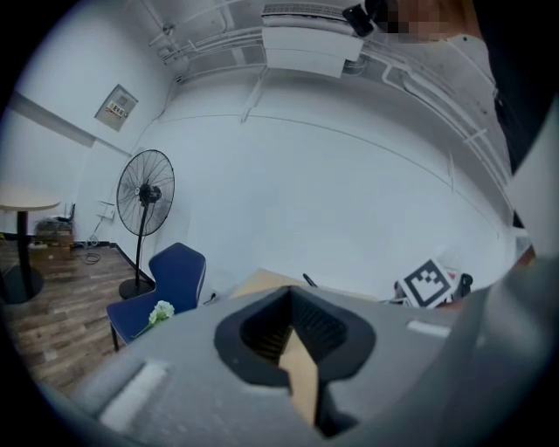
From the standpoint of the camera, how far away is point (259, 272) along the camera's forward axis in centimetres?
91.8

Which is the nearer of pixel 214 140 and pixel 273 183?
pixel 273 183

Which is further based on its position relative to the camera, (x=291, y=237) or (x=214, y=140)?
(x=214, y=140)

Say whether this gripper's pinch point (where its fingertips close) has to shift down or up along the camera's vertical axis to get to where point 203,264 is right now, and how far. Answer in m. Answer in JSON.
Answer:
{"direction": "down", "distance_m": 0.196}

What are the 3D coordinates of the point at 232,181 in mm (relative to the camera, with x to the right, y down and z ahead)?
(-465, -359, 1102)

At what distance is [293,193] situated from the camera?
105.3 centimetres

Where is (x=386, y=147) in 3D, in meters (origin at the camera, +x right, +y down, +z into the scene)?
(1.041, -0.764, 1.049)

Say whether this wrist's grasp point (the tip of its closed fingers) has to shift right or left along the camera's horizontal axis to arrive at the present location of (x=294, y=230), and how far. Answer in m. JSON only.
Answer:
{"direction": "right", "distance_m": 0.069}

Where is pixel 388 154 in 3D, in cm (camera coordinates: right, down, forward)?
(103.4, -66.7, 103.9)

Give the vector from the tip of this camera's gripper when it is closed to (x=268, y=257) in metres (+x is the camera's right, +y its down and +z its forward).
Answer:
(-0.138, 0.238, 0.907)

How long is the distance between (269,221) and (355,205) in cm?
71.5

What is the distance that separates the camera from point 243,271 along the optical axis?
1.021m

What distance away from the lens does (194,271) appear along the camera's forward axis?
0.633m

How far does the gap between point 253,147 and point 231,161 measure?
9.39 inches

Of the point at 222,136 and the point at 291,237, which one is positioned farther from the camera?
the point at 222,136

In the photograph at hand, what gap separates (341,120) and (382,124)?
512 millimetres

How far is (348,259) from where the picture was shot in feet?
3.199

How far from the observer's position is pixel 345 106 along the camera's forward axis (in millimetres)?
1142

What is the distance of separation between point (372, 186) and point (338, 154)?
1.374 feet

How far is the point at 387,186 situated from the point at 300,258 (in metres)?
1.024

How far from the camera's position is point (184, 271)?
0.627m

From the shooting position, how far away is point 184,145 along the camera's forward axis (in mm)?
1197

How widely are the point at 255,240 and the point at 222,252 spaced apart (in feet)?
1.048

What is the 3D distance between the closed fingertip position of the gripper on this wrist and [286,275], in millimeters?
962

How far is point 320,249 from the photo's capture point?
99.8cm
